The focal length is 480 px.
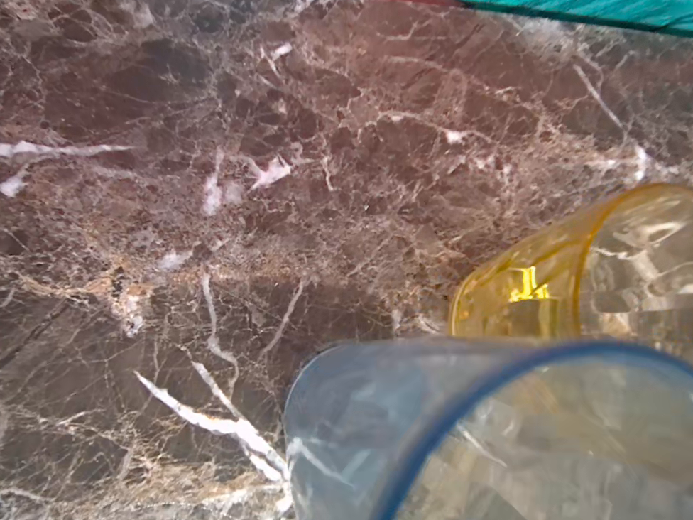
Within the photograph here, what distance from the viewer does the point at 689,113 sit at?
0.30m

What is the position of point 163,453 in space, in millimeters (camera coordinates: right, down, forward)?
(-73, 72, 182)

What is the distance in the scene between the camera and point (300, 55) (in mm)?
228

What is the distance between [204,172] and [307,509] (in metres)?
0.14

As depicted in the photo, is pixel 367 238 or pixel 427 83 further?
pixel 427 83

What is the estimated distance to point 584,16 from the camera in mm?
294

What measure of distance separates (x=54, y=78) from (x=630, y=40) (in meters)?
0.30

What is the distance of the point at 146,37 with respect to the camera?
20.7cm

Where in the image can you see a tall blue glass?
(608, 443)

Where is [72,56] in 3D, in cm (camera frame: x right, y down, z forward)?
(-11.4, -7.9, 19.6)

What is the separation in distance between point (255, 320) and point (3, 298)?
0.315 ft

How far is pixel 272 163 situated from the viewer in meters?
0.21

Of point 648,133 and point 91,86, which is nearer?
point 91,86

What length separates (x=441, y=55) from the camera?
9.88 inches

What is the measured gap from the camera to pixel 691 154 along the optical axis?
0.961ft

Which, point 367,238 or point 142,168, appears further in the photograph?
point 367,238

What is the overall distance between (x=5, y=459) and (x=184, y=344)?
7.4 centimetres

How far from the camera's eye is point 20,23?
19.2cm

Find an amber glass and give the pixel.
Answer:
[682,268]
